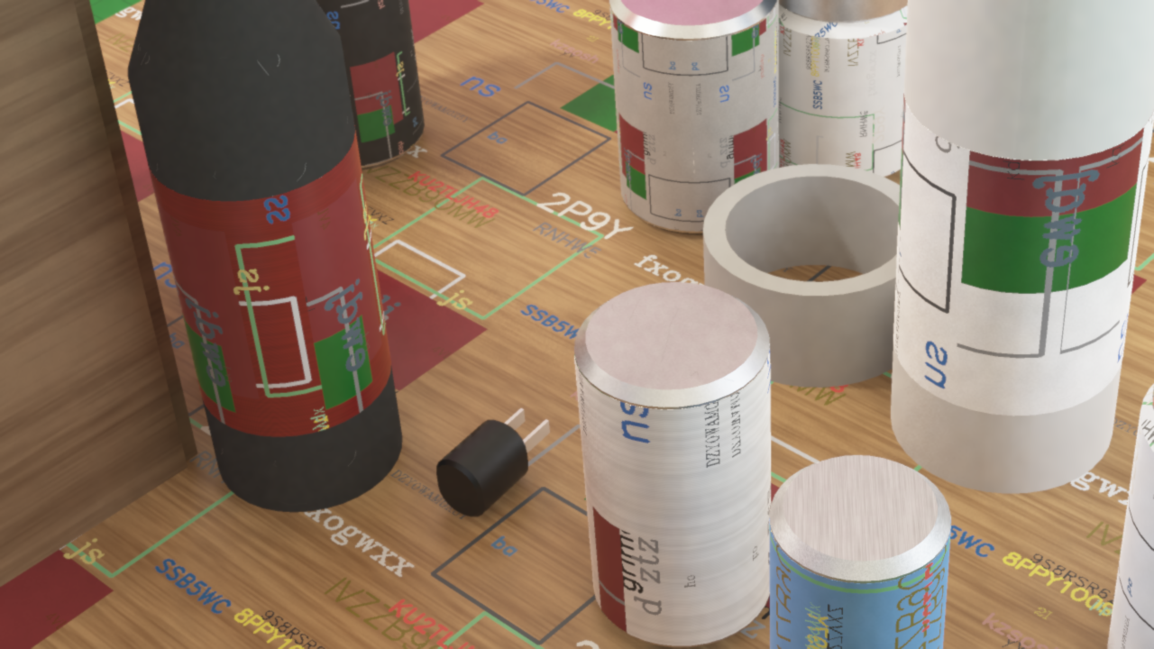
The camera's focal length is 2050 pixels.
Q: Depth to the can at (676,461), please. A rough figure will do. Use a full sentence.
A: The photo places the can at (676,461) at a depth of 68 cm.
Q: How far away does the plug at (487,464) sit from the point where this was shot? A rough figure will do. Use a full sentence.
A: Along the camera's viewing axis, the plug at (487,464) is 79 cm out.
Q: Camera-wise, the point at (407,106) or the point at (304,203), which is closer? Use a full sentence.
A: Of the point at (407,106) and the point at (304,203), the lower depth value goes to the point at (304,203).
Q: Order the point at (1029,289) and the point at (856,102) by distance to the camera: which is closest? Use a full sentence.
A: When the point at (1029,289) and the point at (856,102) are compared by distance to the camera, the closer is the point at (1029,289).
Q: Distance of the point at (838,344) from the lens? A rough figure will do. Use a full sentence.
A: The camera sees the point at (838,344) at a depth of 84 cm.
